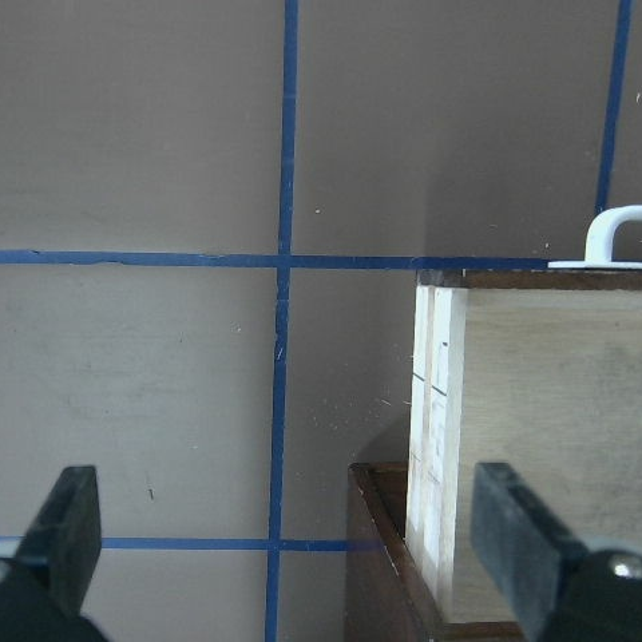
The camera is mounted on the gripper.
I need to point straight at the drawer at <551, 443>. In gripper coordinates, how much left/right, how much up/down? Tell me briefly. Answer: It's 170 mm to the right and 79 mm down.
